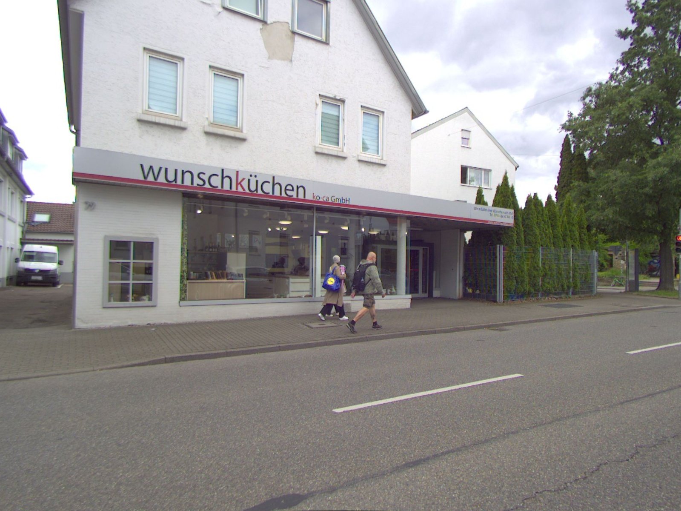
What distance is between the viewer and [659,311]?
44.3ft

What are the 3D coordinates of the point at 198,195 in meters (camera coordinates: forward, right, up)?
(11.29, -3.82, 1.54)

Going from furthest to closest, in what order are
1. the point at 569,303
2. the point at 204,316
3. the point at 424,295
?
the point at 424,295, the point at 569,303, the point at 204,316

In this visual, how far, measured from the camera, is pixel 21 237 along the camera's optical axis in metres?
30.0

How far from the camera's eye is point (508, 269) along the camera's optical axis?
16.2m

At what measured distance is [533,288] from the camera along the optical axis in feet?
56.7

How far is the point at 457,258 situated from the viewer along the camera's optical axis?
57.7 feet

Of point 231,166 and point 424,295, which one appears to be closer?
point 231,166

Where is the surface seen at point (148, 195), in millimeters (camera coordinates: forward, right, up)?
(9480, -4326, 1290)

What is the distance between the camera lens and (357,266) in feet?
30.4

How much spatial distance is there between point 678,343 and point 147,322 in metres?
10.9

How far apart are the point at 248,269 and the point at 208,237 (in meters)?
2.53

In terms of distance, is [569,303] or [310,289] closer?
[310,289]

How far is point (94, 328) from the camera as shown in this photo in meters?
8.64

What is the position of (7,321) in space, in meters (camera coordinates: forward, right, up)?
(8.95, -7.07, -1.35)

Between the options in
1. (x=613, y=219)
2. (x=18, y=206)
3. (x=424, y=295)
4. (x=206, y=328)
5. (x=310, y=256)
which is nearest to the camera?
(x=206, y=328)

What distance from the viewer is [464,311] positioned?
12434mm

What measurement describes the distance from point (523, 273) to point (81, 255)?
48.9ft

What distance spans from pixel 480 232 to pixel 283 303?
949 cm

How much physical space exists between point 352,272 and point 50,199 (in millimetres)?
36013

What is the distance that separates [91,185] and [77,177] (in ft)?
0.95

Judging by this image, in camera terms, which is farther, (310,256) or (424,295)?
(424,295)

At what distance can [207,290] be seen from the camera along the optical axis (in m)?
10.7
